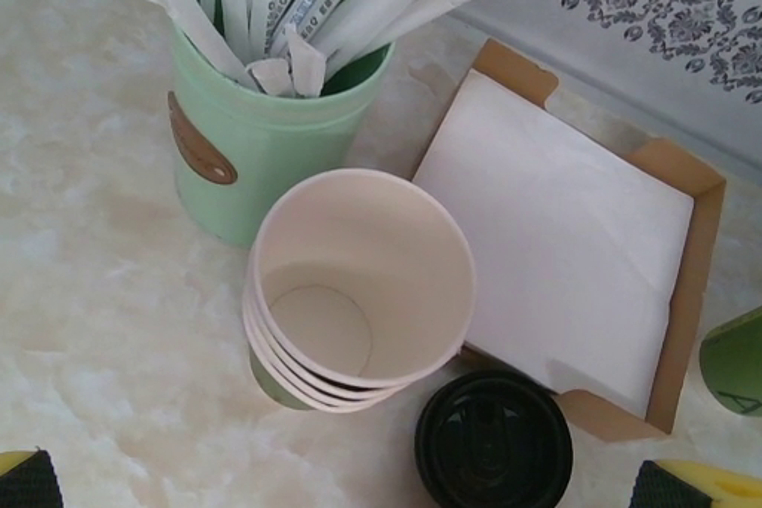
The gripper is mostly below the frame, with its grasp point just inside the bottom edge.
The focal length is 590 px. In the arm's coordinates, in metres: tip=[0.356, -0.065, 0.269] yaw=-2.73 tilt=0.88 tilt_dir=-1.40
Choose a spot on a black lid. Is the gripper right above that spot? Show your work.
Black lid: at (493, 438)
Where the gripper would land: (217, 502)
Gap right in the image ~ 0.159 m
Gap up in the image ~ 0.036 m
Image right, in the arm's axes = (cos(yaw), sin(yaw)) = (cos(-2.73), sin(-2.73)) = (-0.916, -0.400)
Image up, in the arm's axes = (-sin(yaw), cos(yaw)) = (0.400, -0.916)
Move = gap right * image right + gap up * image up = 0.159 * (-0.916, -0.400) + 0.036 * (0.400, -0.916) = (-0.131, -0.097) m
Target = tip + move = (0.356, -0.065) + (-0.131, -0.097) = (0.225, -0.162) m
Distance to move = sqrt((-0.131)**2 + (-0.097)**2) = 0.163 m
Lined up (within 0.02 m)? 0.163 >= 0.02, so no
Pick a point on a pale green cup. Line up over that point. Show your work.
Pale green cup: at (272, 141)
Where the gripper would land: (217, 502)
Gap right in the image ~ 0.003 m
Gap up in the image ~ 0.154 m
Image right, in the arm's axes = (cos(yaw), sin(yaw)) = (cos(-2.73), sin(-2.73)) = (-0.916, -0.400)
Image up, in the arm's axes = (-sin(yaw), cos(yaw)) = (0.400, -0.916)
Move = gap right * image right + gap up * image up = 0.003 * (-0.916, -0.400) + 0.154 * (0.400, -0.916) = (0.059, -0.142) m
Target = tip + move = (0.356, -0.065) + (0.059, -0.142) = (0.415, -0.207) m
Distance to move = sqrt(0.059**2 + (-0.142)**2) = 0.154 m
Already lined up (within 0.02 m)? 0.154 >= 0.02, so no
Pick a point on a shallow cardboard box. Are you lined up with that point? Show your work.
Shallow cardboard box: at (663, 159)
Where the gripper would land: (217, 502)
Gap right in the image ~ 0.305 m
Gap up in the image ~ 0.241 m
Image right, in the arm's axes = (cos(yaw), sin(yaw)) = (cos(-2.73), sin(-2.73)) = (-0.916, -0.400)
Image up, in the arm's axes = (-sin(yaw), cos(yaw)) = (0.400, -0.916)
Move = gap right * image right + gap up * image up = 0.305 * (-0.916, -0.400) + 0.241 * (0.400, -0.916) = (-0.183, -0.343) m
Target = tip + move = (0.356, -0.065) + (-0.183, -0.343) = (0.173, -0.408) m
Distance to move = sqrt((-0.183)**2 + (-0.343)**2) = 0.389 m
Lined up (within 0.02 m)? 0.389 >= 0.02, so no
